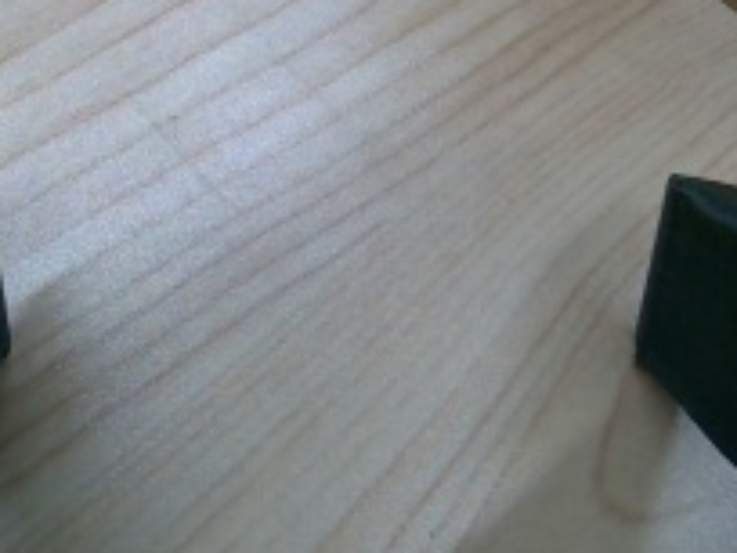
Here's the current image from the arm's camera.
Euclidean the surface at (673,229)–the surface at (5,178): 3 inches
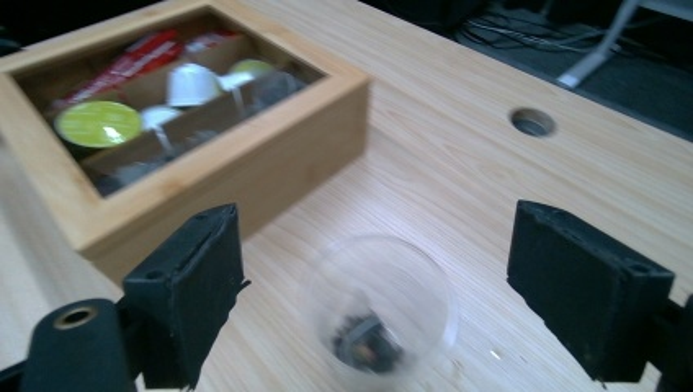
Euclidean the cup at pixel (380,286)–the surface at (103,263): 7 inches
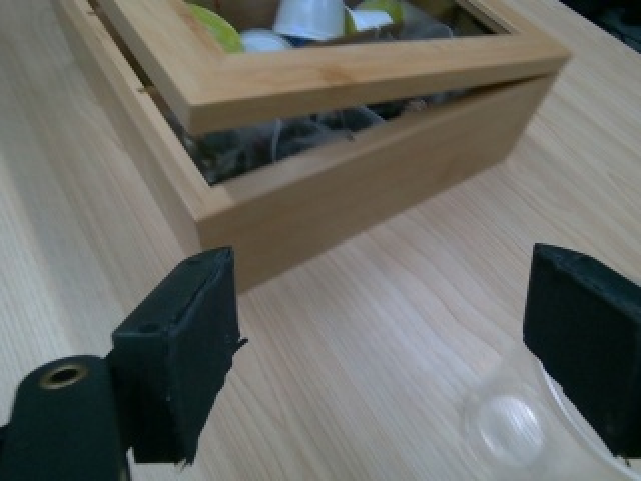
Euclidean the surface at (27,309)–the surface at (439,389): 8 inches
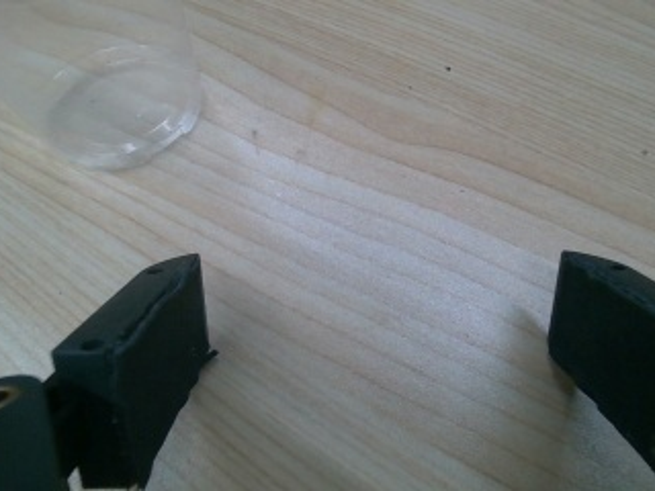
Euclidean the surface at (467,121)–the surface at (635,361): 4 inches
